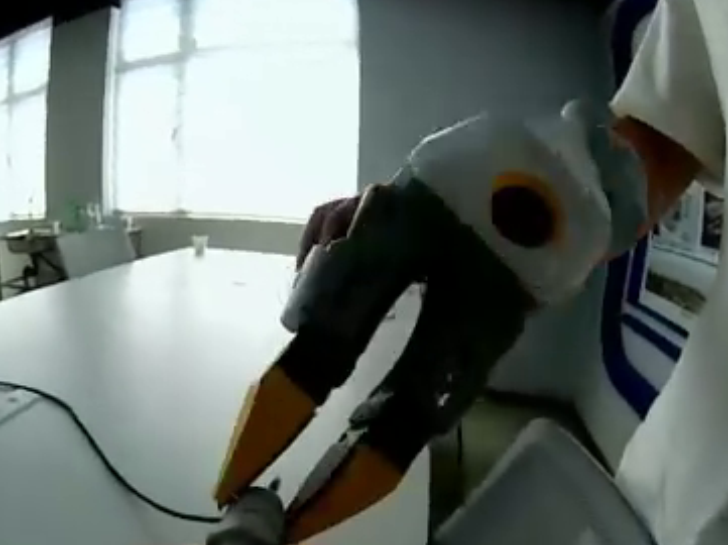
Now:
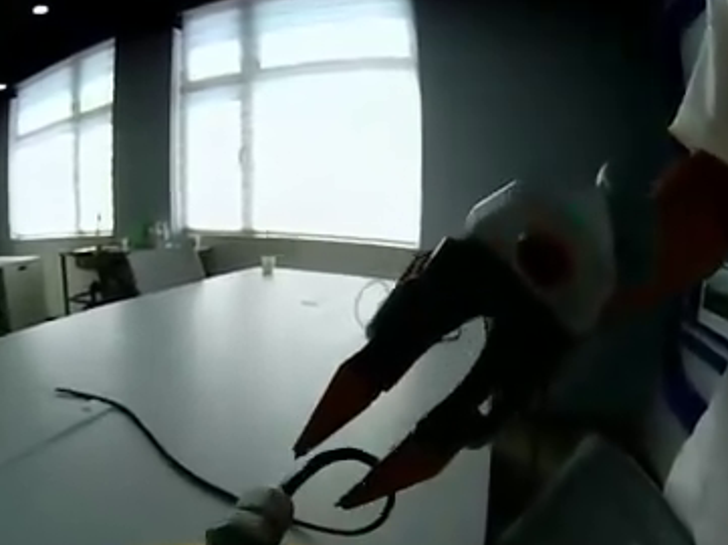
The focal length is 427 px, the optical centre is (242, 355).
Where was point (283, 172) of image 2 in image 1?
[217, 152]
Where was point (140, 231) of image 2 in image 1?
[72, 213]
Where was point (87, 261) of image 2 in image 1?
[19, 245]
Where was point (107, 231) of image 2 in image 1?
[40, 214]
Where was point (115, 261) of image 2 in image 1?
[47, 245]
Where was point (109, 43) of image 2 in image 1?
[46, 23]
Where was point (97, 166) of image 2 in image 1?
[30, 148]
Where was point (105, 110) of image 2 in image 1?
[40, 91]
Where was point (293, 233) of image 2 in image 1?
[225, 213]
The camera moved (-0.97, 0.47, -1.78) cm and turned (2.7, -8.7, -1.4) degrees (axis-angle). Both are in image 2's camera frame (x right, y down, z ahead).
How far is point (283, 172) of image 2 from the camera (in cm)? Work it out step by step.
In image 1: (217, 152)
Lens distortion: too large to triangulate
Depth ≈ 261.8 cm
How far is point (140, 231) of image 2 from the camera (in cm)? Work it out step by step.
In image 1: (72, 213)
Lens distortion: too large to triangulate
Depth ≈ 324.3 cm
